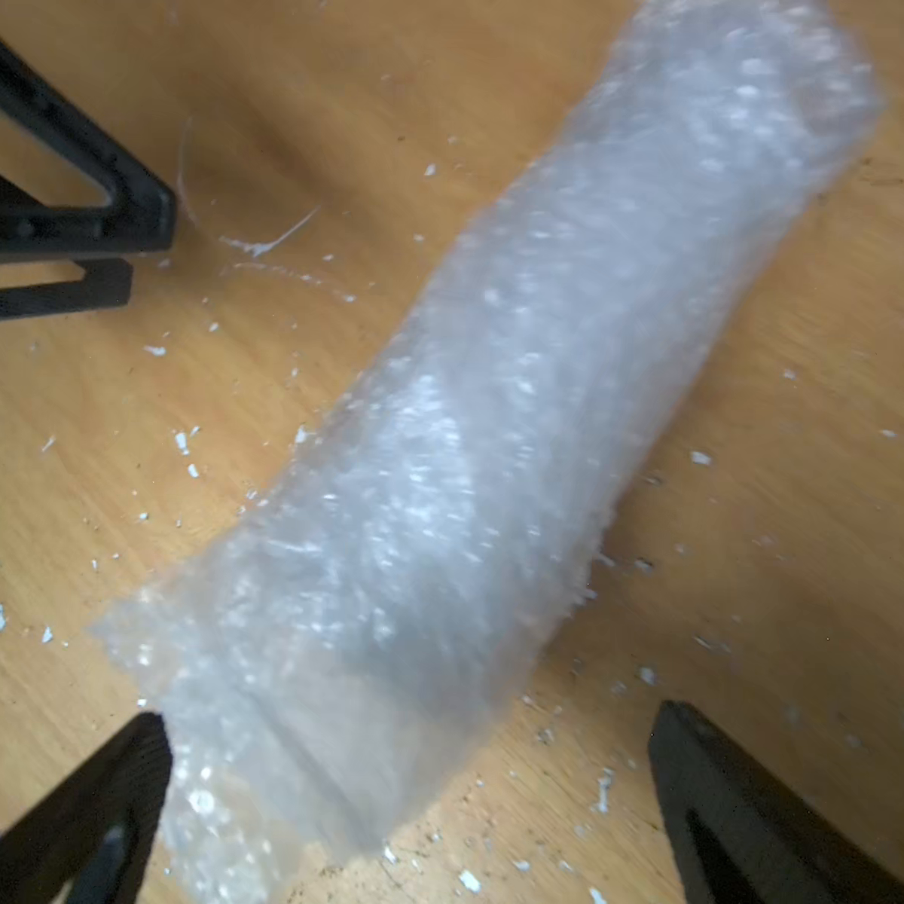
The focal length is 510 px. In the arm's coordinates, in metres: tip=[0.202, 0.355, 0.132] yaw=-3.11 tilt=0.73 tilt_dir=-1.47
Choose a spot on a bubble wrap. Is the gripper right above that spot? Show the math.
Bubble wrap: at (330, 654)
Going straight down, the gripper lands at: (411, 697)
Error right in the picture ≈ -0.021 m
Error up in the picture ≈ 0.010 m
Picture right, in the arm's axes = (cos(yaw), sin(yaw)) = (cos(-3.11), sin(-3.11)) = (-1.000, -0.032)
Picture up, in the arm's axes = (-sin(yaw), cos(yaw)) = (0.032, -1.000)
Move = error right * picture right + error up * picture up = -0.021 * (-1.000, -0.032) + 0.010 * (0.032, -1.000) = (0.021, -0.009) m
New position = tip + move = (0.202, 0.355) + (0.021, -0.009) = (0.223, 0.346) m
Distance to move = sqrt(0.021^2 + (-0.009)^2) = 0.023 m
Lined up (within 0.02 m)? 0.023 >= 0.02, so no
